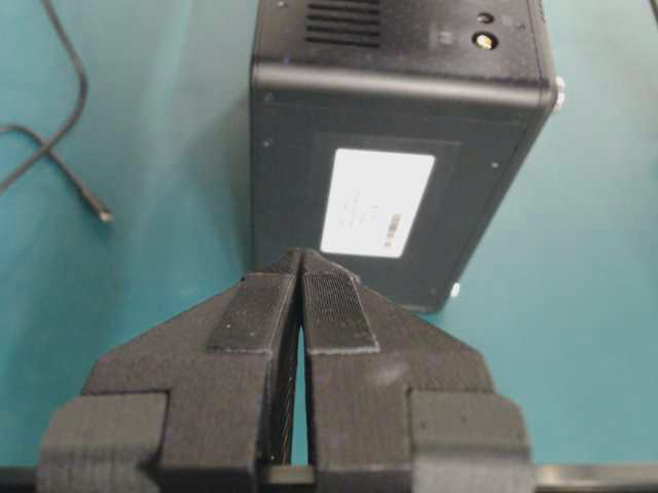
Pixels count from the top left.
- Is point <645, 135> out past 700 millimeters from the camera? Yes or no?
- No.
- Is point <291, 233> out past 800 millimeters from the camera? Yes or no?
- No.
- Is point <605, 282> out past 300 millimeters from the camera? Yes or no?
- Yes.
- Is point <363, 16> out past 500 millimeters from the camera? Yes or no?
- No.
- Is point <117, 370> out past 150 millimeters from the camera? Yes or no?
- No.
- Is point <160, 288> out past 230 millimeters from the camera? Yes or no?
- Yes.
